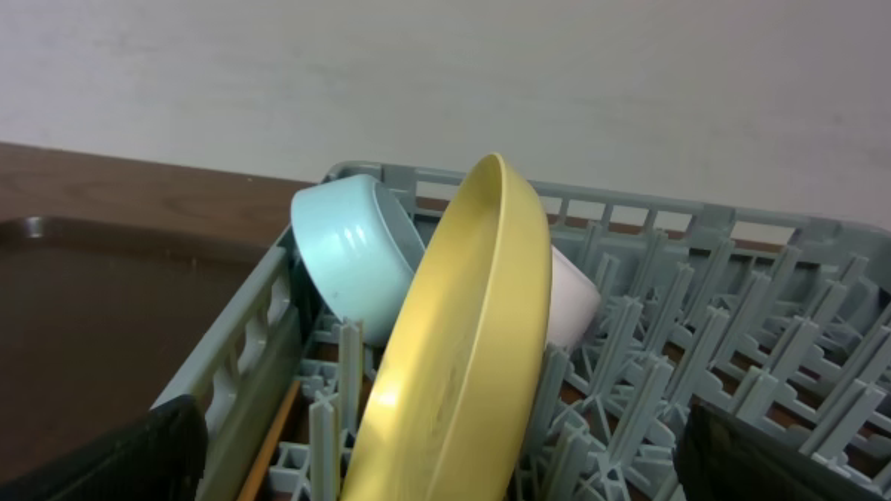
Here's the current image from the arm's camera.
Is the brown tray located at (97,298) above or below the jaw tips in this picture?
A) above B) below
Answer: A
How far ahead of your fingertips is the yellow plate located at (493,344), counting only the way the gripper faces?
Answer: 0.8in
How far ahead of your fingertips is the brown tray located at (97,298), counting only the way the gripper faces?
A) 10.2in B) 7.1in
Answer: A
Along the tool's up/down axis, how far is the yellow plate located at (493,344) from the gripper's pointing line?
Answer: Up: 0.4in
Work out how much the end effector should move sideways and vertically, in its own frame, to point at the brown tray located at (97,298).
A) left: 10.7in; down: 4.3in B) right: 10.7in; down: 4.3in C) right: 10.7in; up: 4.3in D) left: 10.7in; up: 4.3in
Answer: A
